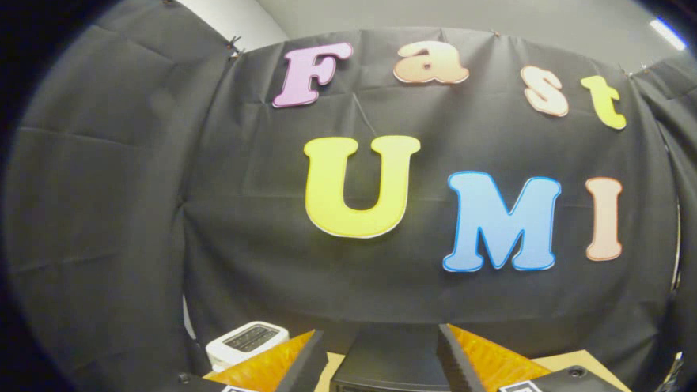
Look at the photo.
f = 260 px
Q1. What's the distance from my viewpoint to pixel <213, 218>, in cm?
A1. Approx. 81.6 cm.

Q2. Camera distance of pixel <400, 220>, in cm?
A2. Approx. 68.1 cm.

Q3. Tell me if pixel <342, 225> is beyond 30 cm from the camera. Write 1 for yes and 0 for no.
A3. 1

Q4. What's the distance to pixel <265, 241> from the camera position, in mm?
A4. Approx. 760 mm.

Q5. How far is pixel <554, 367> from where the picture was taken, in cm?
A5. Approx. 39.9 cm.

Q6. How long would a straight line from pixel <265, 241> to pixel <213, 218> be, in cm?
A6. Approx. 24.3 cm.

